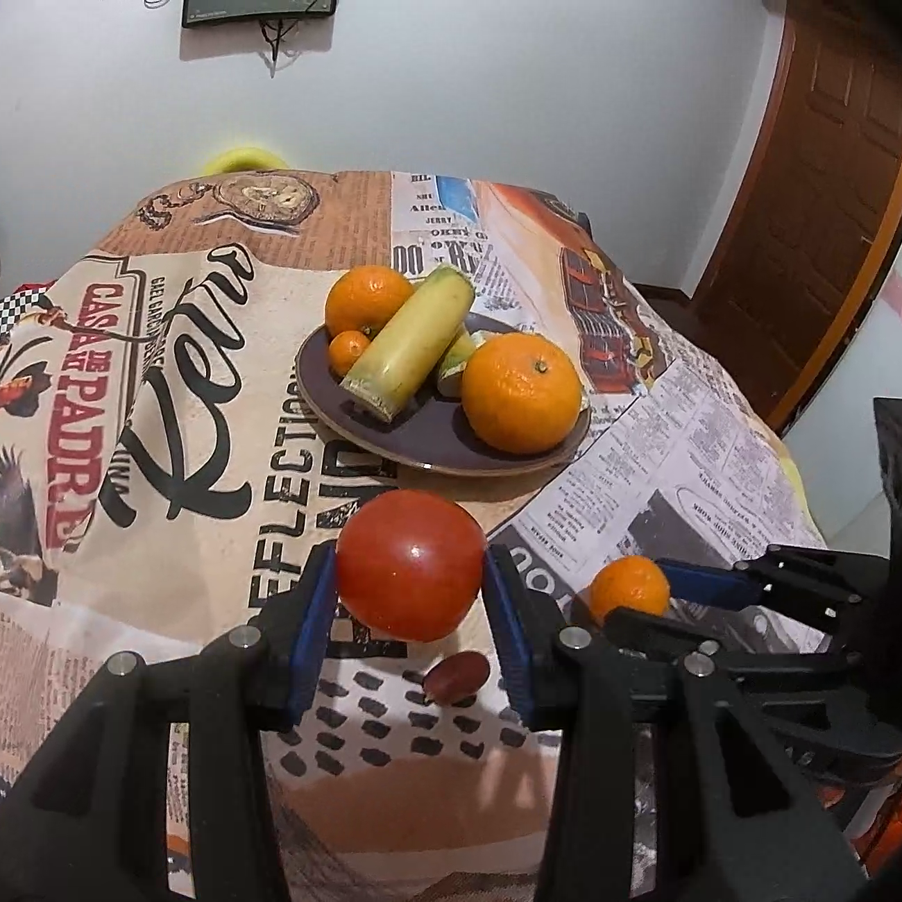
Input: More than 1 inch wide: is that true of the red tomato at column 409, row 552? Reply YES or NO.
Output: YES.
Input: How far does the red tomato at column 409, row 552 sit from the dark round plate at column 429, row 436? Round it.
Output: About 5 inches.
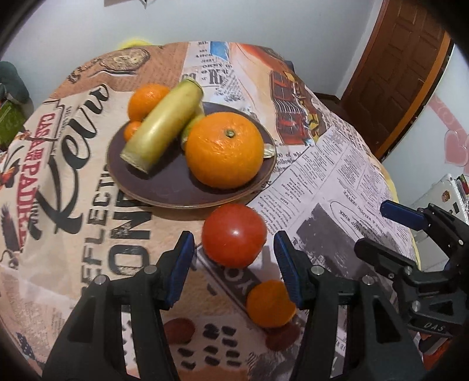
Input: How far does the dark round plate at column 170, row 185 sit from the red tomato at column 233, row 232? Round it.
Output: About 3 inches.
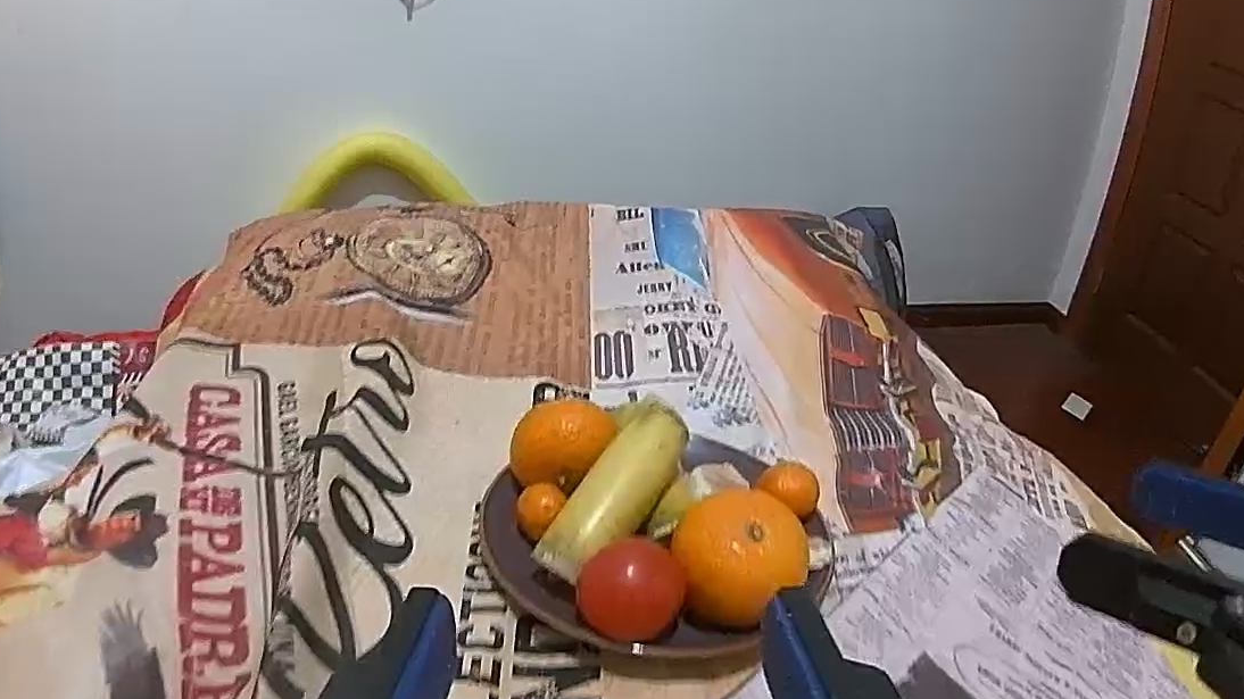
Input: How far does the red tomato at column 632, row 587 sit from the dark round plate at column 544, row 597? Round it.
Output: About 2 inches.
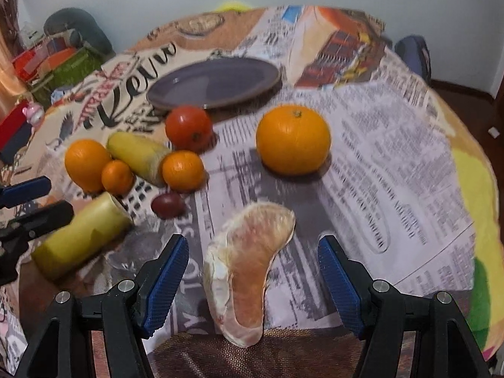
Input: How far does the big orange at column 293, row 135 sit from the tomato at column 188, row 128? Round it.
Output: About 4 inches.
